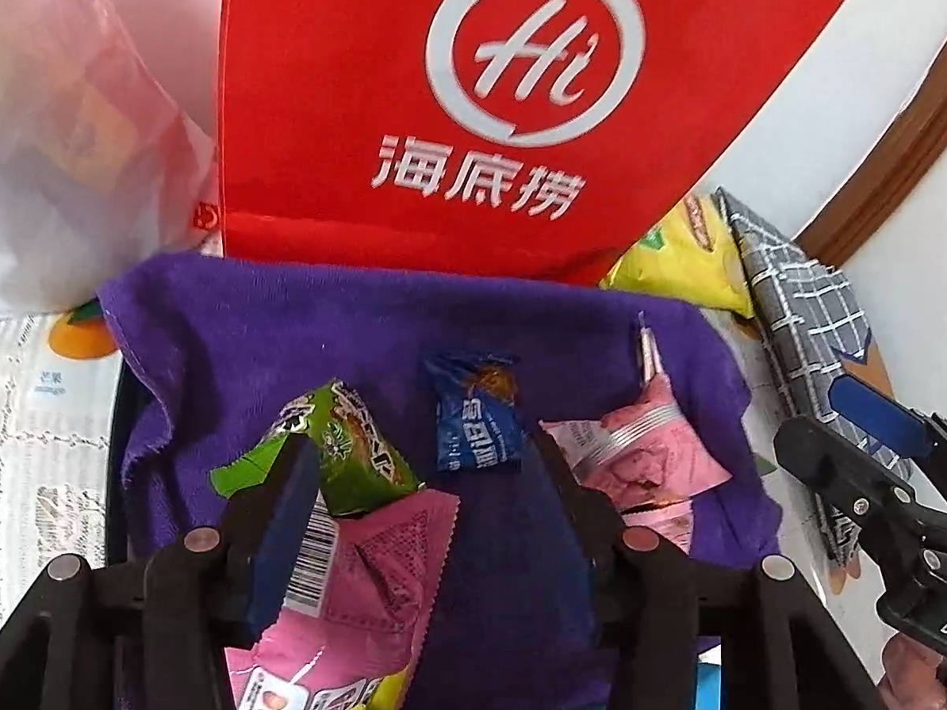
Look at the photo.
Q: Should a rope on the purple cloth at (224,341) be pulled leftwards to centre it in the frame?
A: no
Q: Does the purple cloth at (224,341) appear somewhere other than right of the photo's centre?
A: yes
